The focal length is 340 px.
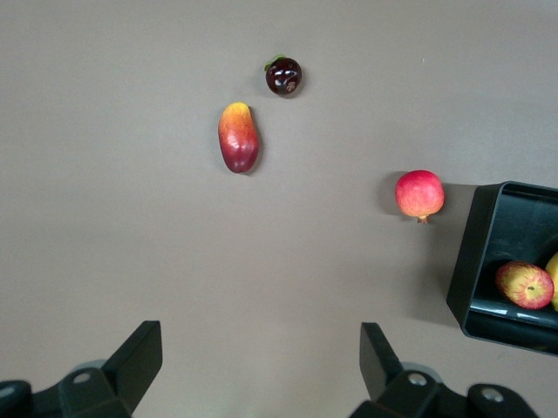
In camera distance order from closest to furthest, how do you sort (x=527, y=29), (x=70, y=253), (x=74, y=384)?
(x=74, y=384) → (x=527, y=29) → (x=70, y=253)

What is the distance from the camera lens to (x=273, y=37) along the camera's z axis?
0.596 metres

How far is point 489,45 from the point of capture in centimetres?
55.0

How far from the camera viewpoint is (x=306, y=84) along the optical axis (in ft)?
1.961

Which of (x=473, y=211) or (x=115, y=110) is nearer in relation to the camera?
(x=473, y=211)

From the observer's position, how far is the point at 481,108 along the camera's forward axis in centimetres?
56.3

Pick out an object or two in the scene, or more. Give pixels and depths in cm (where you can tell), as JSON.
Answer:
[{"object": "box", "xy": [486, 252]}, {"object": "apple", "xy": [525, 286], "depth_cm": 52.3}]

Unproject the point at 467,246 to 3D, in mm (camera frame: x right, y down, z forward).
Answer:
(311, 57, 561)

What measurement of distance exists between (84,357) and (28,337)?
0.450 feet

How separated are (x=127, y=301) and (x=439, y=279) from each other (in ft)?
2.022

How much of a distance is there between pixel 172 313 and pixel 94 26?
58.0 centimetres

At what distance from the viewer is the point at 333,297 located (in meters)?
0.637

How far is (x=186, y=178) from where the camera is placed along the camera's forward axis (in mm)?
649

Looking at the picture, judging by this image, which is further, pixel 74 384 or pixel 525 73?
pixel 525 73

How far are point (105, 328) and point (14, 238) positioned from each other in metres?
0.276

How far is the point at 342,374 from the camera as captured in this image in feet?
2.145

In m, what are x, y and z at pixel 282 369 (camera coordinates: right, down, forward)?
(0.000, 0.313, 0.669)

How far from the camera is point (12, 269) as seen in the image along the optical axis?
0.726 meters
